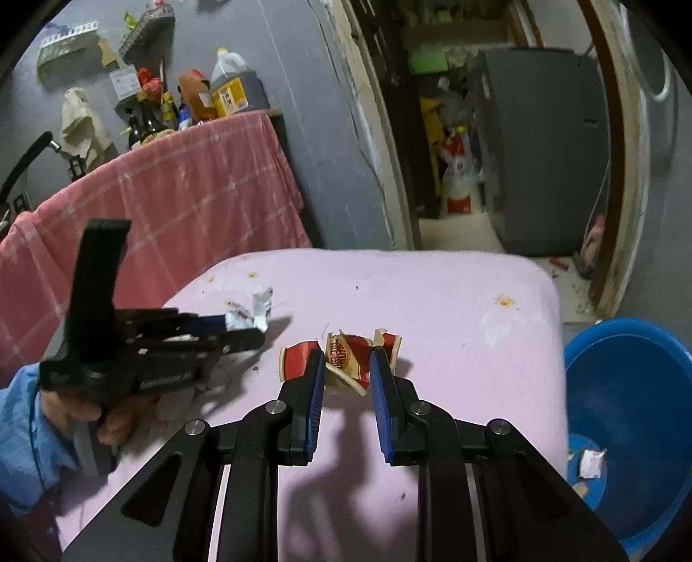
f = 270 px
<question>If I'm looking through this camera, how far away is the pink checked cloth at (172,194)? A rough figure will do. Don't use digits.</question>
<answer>thirty-six centimetres</answer>
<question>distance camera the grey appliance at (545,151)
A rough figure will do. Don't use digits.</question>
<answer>sixty-four centimetres</answer>
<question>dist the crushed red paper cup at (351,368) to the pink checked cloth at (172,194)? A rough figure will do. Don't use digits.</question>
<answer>forty-two centimetres</answer>
